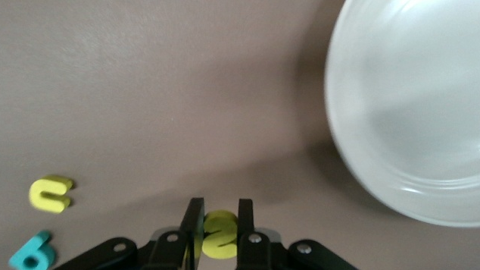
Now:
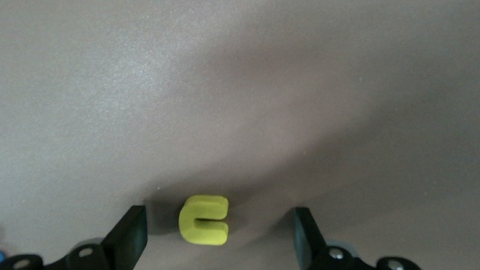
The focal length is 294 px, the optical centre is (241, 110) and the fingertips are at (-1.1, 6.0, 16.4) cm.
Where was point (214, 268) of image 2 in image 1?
[56, 229]
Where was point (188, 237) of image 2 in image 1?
[34, 204]
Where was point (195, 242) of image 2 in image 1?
[39, 208]
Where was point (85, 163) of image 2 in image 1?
out of view
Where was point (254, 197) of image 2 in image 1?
[93, 183]
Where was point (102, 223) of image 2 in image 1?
out of view
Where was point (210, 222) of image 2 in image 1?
[53, 196]
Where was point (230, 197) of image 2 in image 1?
[75, 180]
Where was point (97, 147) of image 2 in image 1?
out of view
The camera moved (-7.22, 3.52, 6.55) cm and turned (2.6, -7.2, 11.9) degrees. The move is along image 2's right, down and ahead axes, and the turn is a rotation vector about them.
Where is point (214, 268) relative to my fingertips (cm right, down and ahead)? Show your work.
In image 1: (56, 229)
Lens distortion: small
With the camera's turn undone = (56, 229) rotated by (-2.6, 7.2, -11.9) degrees = (128, 267)
Disparity in x = 128 − 214 = -86 px
Pixels from centre = 128 − 241 = -113 px
Depth = (focal length × move right − pixels from centre × move ahead) / disparity = (294 × (-7.22) − (-113) × 6.55) / (-86) = (-2122.68 − (-740.15)) / (-86) = -1382.53 / (-86) = 16.1 cm
Right of the camera = (x − centre x) × depth / focal length = (214 − 241) × 16.1 / 294 = -1.5 cm
Down from the camera = (y − centre y) × depth / focal length = (268 − 110) × 16.1 / 294 = 8.7 cm
From the fingertips = (right, down, depth) − fingertips = (-1.5, 8.7, 16.1) − (-1.1, 6.0, 16.4) = (-0.4, 2.7, -0.3) cm
Between the fingers? no
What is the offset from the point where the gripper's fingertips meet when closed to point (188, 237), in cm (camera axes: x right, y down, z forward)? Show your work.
In image 1: (34, 204)
Lens distortion: small
With the camera's turn undone = (34, 204) rotated by (-2.6, 7.2, -11.9) degrees = (105, 247)
Disparity in x = 105 − 188 = -83 px
Pixels from centre = 105 − 241 = -136 px
Depth = (focal length × move right − pixels from centre × move ahead) / disparity = (294 × (-7.22) − (-136) × 6.55) / (-83) = (-2122.68 − (-890.8)) / (-83) = -1231.88 / (-83) = 14.8 cm
Right of the camera = (x − centre x) × depth / focal length = (188 − 241) × 14.8 / 294 = -2.7 cm
Down from the camera = (y − centre y) × depth / focal length = (237 − 110) × 14.8 / 294 = 6.4 cm
From the fingertips = (right, down, depth) − fingertips = (-2.7, 6.4, 14.8) − (-1.1, 6.0, 16.4) = (-1.6, 0.4, -1.6) cm
Between the fingers? yes
